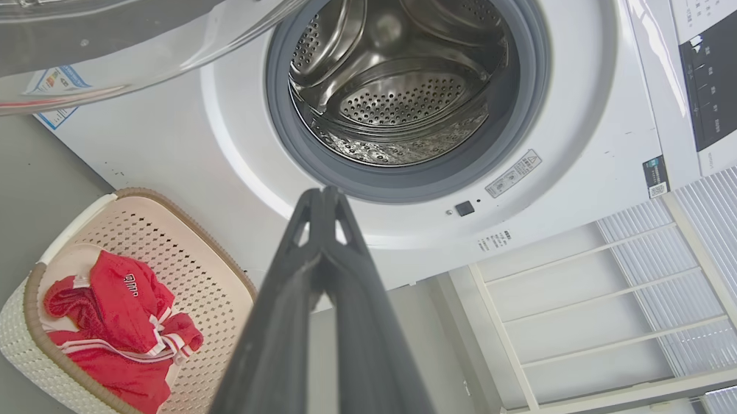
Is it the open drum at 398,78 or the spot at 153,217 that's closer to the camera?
spot at 153,217
